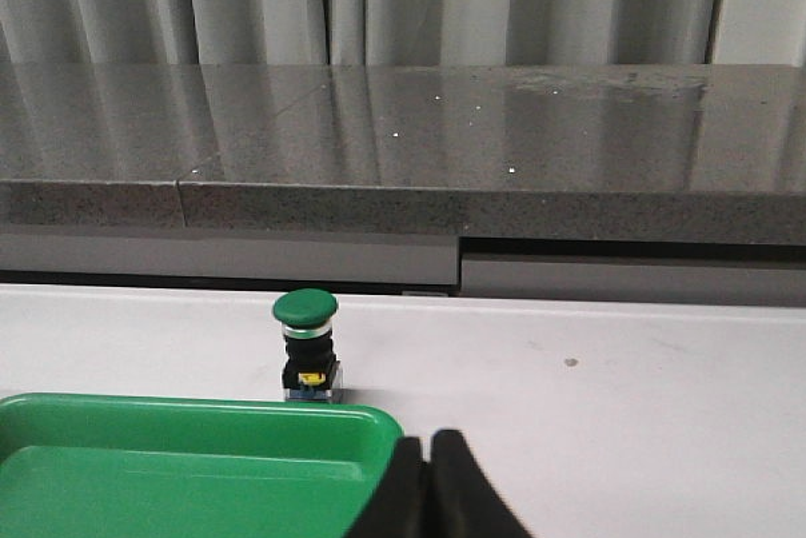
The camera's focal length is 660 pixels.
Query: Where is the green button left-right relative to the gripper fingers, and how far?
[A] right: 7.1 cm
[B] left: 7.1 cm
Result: [B]
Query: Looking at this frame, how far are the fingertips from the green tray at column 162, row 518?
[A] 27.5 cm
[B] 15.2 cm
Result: [A]
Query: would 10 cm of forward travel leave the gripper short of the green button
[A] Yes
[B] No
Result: [A]
